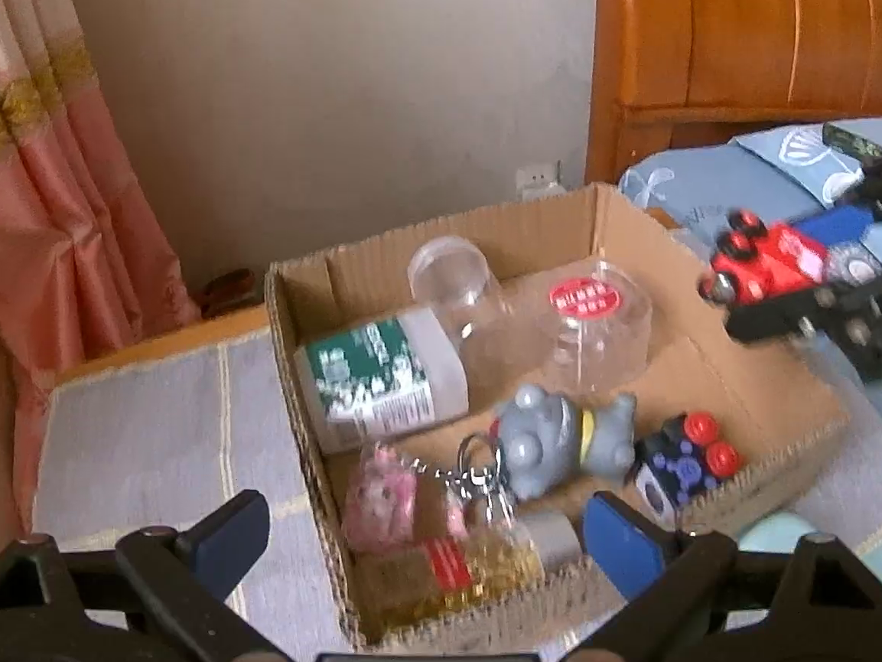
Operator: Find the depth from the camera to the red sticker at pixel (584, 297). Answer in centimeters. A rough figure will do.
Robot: 33 centimeters
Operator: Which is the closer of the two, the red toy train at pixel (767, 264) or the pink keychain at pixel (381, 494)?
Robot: The red toy train
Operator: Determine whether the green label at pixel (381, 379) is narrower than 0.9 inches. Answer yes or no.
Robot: No
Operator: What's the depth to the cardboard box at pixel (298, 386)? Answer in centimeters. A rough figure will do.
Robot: 29 centimeters
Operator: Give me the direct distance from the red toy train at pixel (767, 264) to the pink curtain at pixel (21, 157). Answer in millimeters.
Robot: 581 millimeters
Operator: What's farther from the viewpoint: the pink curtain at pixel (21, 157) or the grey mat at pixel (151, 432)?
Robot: The pink curtain
